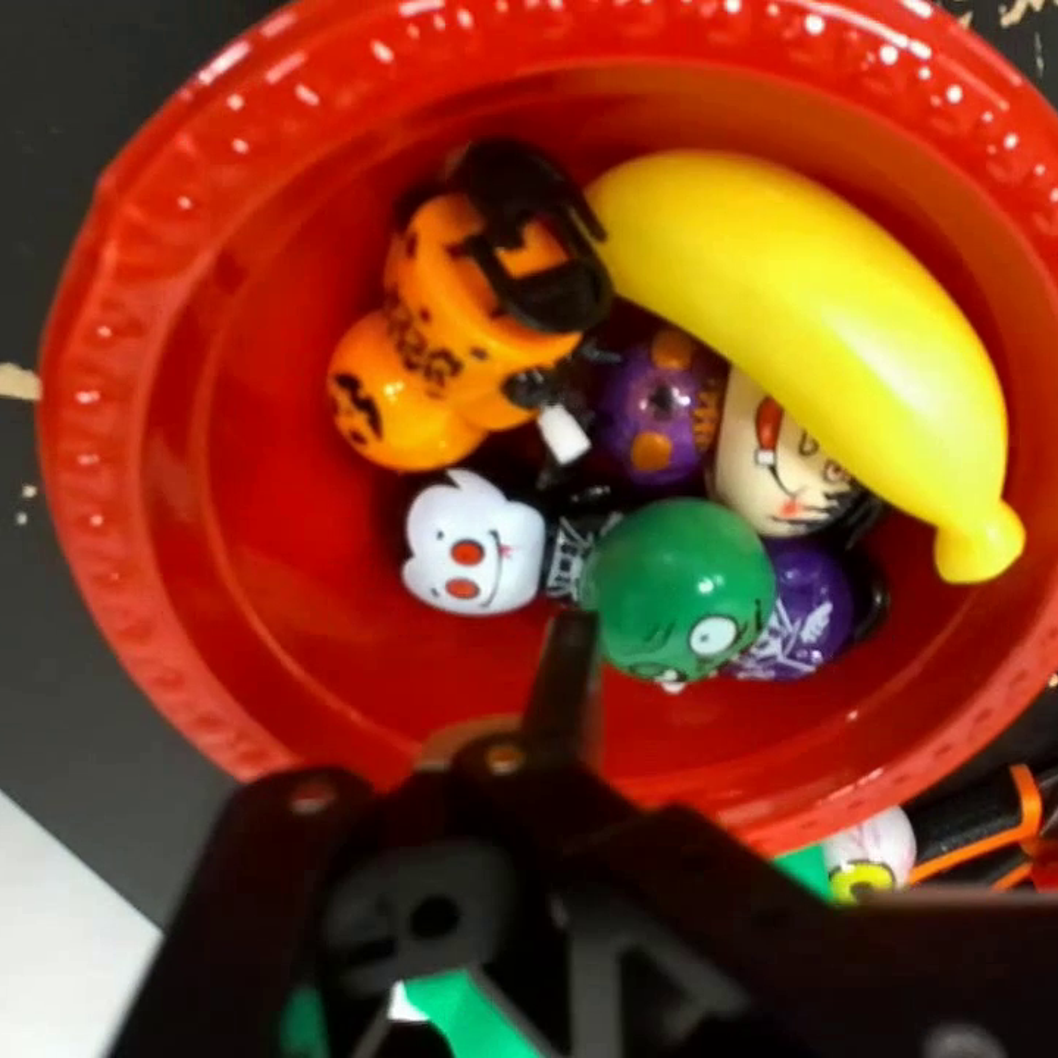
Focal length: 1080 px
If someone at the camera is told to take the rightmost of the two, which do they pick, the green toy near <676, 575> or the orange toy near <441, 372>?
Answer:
the green toy
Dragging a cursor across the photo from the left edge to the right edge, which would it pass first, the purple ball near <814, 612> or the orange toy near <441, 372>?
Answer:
the orange toy
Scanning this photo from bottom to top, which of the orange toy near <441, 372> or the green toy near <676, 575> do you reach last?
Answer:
the orange toy
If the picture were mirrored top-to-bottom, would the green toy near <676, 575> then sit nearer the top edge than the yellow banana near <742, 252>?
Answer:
yes
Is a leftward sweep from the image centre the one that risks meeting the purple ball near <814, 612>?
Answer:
no
